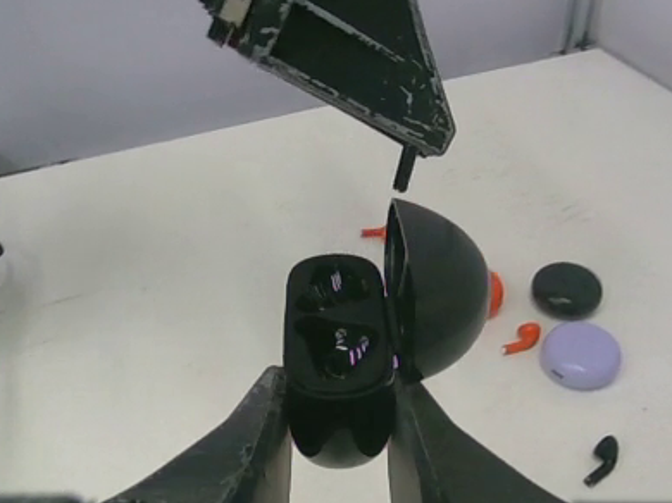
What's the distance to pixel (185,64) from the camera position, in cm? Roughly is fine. About 74 centimeters.
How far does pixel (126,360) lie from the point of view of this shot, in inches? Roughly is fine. About 18 inches.
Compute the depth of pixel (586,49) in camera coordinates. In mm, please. About 865 millimeters.
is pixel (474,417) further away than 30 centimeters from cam Yes.
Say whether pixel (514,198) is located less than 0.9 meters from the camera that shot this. Yes.
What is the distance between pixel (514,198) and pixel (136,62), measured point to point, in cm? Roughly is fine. About 42 centimeters.
